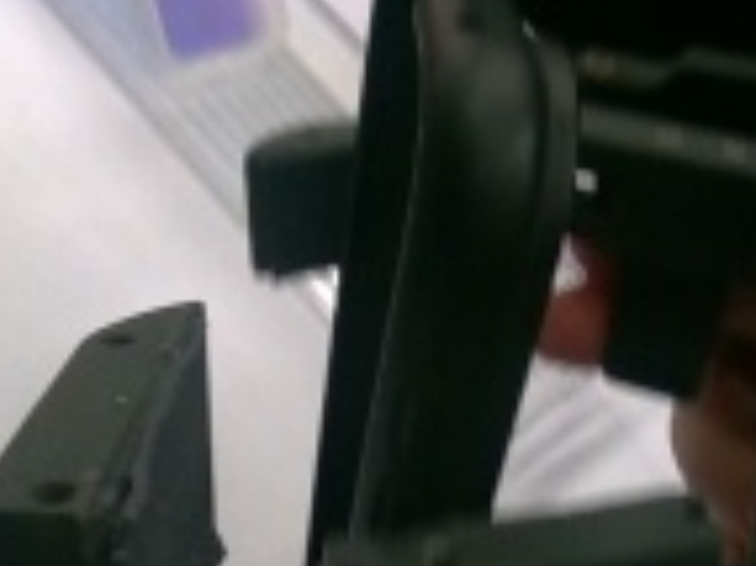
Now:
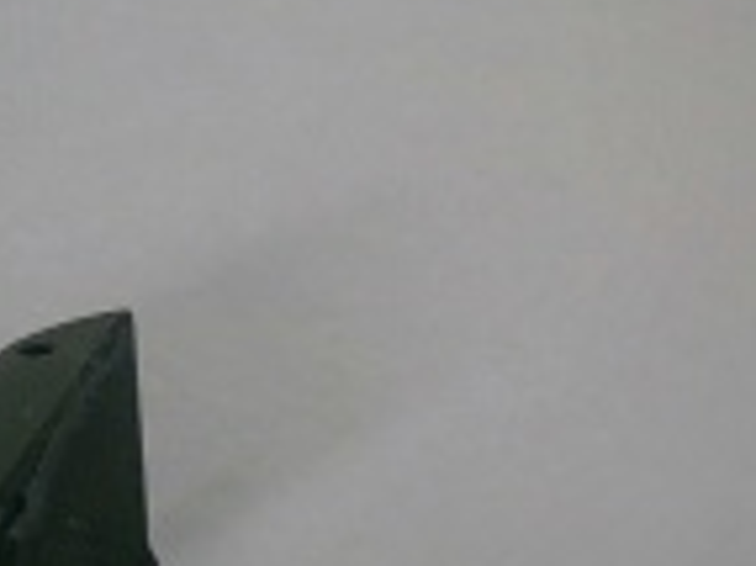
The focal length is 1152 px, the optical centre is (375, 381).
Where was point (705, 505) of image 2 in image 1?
out of view
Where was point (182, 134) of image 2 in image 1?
out of view
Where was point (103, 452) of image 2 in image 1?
on the gripper
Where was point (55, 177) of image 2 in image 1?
out of view
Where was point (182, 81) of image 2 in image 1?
out of view
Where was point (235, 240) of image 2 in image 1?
out of view
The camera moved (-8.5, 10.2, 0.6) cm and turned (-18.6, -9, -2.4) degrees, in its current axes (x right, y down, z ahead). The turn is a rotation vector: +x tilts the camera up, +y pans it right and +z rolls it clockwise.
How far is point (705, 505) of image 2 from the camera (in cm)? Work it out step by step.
Match in image 1: out of view, so can't triangulate
Estimated depth ≈ 18.5 cm
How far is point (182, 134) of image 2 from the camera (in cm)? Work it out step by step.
Match in image 1: out of view, so can't triangulate
Estimated depth ≈ 16.5 cm
